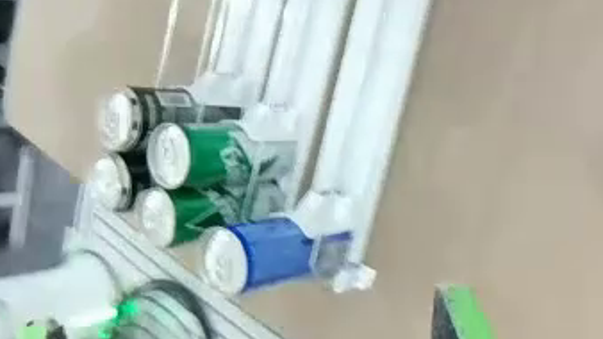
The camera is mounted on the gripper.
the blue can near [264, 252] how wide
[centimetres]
4.9 centimetres.
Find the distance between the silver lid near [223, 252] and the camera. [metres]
0.470 metres.
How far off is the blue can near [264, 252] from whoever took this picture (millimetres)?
469 millimetres.
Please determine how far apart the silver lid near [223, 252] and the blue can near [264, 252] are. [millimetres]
30 millimetres.
